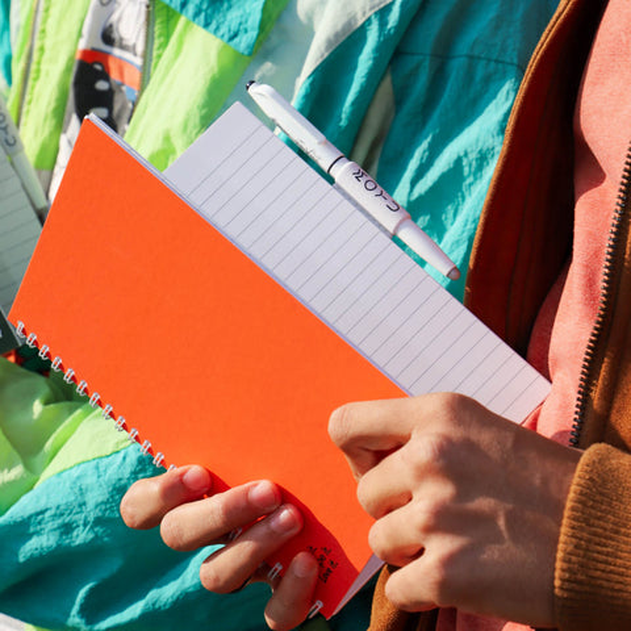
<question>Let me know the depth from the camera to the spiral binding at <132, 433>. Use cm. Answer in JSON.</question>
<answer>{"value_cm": 50.0}</answer>
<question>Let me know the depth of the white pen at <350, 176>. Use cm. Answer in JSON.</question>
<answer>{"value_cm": 53.1}</answer>
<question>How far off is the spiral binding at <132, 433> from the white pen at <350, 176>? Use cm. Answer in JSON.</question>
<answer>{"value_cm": 16.1}</answer>
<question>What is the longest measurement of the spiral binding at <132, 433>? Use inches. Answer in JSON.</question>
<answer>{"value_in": 7.5}</answer>
